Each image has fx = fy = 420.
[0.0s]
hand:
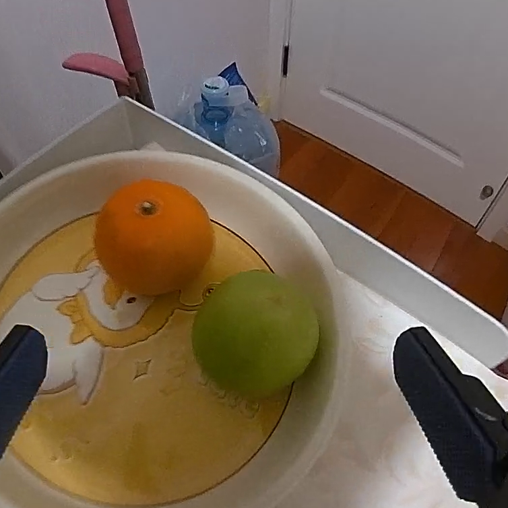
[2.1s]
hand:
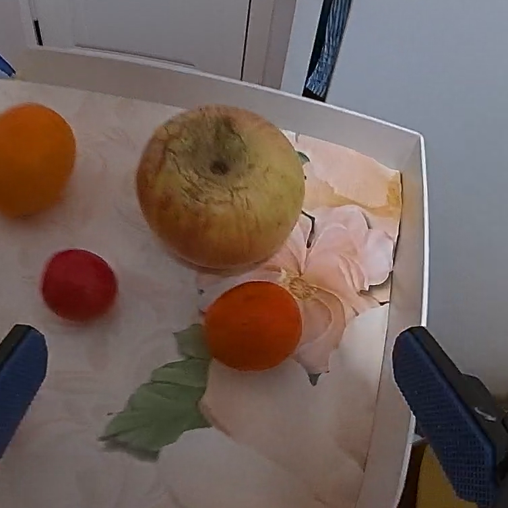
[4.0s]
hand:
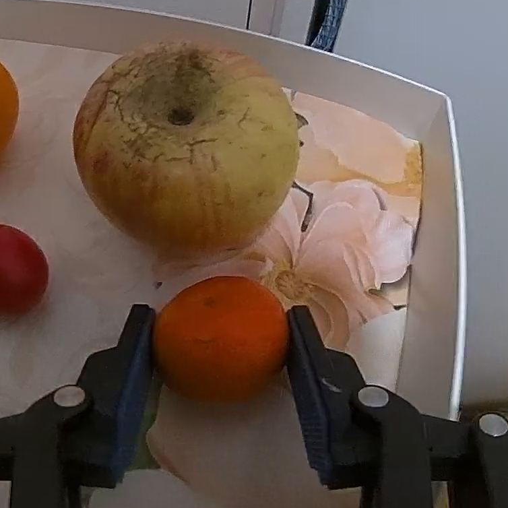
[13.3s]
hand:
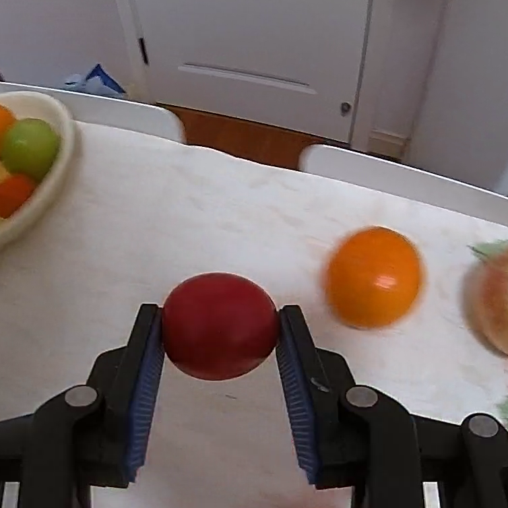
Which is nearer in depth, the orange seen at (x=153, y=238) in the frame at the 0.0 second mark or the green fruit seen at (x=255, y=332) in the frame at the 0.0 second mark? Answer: green fruit
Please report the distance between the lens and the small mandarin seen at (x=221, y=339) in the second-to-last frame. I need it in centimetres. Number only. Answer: 10
